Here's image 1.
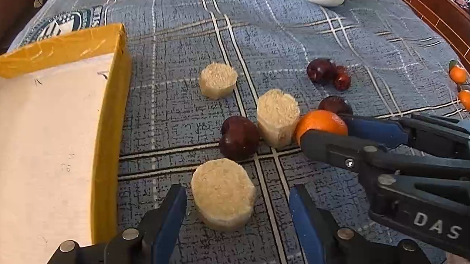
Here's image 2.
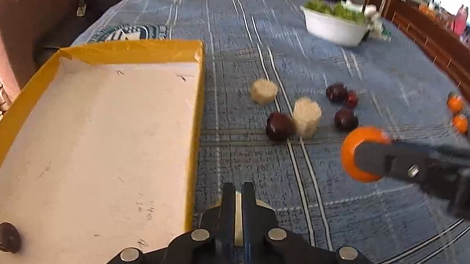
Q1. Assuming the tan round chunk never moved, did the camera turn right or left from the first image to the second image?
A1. Left.

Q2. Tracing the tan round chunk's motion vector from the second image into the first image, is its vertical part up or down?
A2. Down.

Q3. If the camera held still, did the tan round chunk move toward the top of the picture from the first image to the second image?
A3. Yes.

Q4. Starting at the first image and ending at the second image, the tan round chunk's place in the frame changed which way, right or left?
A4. Right.

